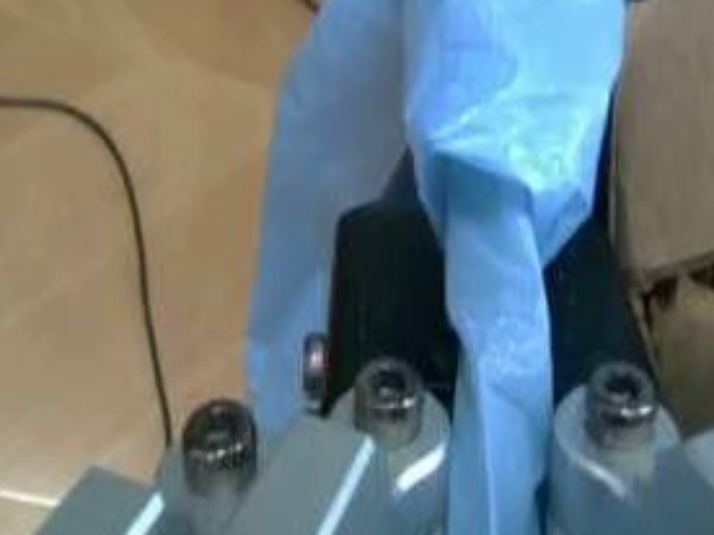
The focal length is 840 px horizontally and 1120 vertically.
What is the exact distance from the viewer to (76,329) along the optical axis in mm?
865

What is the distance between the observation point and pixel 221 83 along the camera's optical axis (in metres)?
1.00

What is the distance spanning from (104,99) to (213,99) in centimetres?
12.3

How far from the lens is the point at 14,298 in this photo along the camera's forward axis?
0.86 m

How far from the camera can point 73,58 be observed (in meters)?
0.96

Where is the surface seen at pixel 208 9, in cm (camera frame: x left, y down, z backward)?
(18.0, -24.0, -103.0)

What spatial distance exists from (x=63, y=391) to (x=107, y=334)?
0.195 ft

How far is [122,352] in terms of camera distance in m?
0.87

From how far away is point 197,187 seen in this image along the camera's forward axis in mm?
950

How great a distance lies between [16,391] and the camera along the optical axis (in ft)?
2.73

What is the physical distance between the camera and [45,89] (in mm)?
942

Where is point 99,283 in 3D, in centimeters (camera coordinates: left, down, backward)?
(26.5, 1.1, -88.7)

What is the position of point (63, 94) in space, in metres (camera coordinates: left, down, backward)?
(0.326, -0.146, -0.944)

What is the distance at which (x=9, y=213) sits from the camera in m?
0.89
